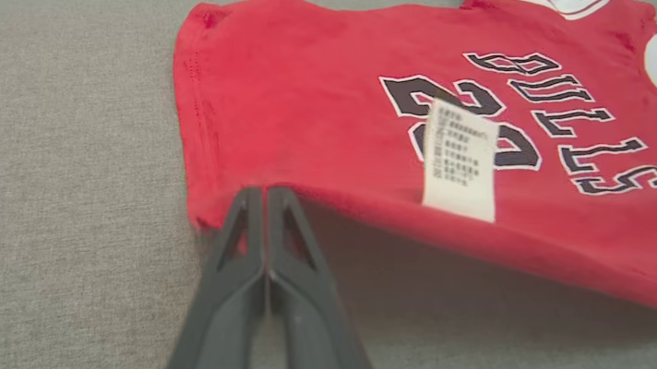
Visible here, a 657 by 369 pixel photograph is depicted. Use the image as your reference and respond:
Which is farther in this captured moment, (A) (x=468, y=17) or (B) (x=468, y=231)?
(A) (x=468, y=17)

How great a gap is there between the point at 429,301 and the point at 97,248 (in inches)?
6.63

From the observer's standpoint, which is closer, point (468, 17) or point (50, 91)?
point (50, 91)

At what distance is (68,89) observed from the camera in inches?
11.15

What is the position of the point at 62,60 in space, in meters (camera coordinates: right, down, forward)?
(-0.194, -0.091, 0.304)

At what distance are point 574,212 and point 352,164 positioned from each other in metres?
0.124

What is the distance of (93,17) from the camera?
13.74 inches

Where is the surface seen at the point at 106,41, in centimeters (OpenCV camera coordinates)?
(-17.1, -11.1, 32.6)

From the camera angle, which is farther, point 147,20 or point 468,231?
point 147,20

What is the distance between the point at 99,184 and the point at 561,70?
0.344 metres

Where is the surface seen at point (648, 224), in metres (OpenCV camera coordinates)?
(0.184, 0.023, 0.276)

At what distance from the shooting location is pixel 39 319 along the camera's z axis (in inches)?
7.50

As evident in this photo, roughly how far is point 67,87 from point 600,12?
0.450 metres

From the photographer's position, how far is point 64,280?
20.3 centimetres

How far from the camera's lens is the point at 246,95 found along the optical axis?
29.3cm

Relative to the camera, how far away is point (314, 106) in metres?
0.293

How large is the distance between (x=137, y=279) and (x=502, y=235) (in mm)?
162

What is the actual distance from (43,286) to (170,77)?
16.3cm

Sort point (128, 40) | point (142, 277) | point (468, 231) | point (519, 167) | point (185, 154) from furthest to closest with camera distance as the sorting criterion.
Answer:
1. point (128, 40)
2. point (519, 167)
3. point (185, 154)
4. point (142, 277)
5. point (468, 231)

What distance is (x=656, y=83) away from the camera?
372 mm

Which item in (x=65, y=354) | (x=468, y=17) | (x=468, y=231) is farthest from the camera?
(x=468, y=17)

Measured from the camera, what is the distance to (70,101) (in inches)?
10.87

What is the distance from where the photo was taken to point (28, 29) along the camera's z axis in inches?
13.00
